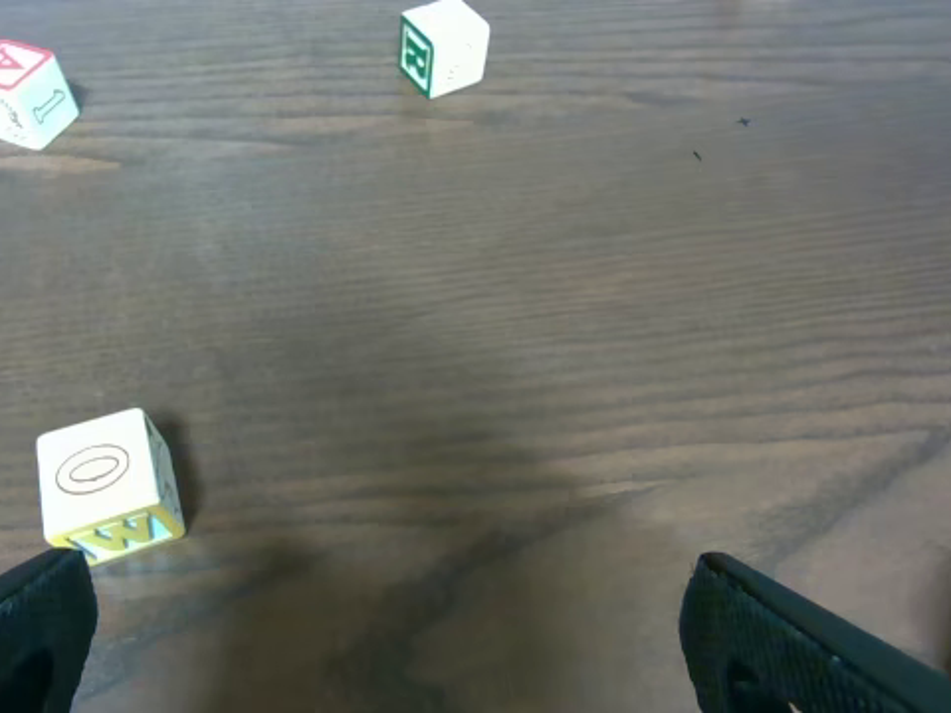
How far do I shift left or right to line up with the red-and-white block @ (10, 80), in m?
Estimate: 0.153 metres to the left.
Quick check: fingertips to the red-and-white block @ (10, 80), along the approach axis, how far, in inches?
8.4 inches from the fingertips.
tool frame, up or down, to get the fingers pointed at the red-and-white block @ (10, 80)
You'd move up.
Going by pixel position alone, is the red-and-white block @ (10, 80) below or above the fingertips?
The red-and-white block @ (10, 80) appears above the fingertips in the photo.
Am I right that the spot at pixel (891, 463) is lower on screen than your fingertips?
No.
